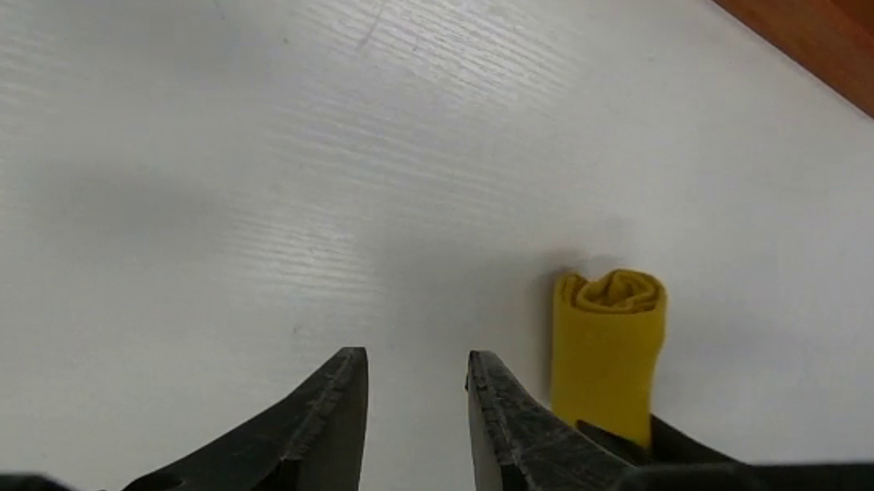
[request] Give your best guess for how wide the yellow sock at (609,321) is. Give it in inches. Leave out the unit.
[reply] 1.7
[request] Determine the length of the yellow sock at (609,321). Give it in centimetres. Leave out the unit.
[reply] 6.7
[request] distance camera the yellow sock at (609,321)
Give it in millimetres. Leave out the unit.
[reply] 266
